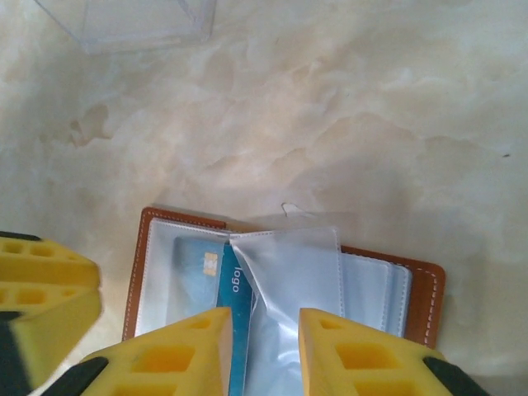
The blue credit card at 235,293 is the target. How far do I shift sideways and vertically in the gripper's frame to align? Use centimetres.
Move the gripper 1.4 cm to the left and 3.2 cm down.

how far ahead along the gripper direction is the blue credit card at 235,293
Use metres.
0.049 m or so.

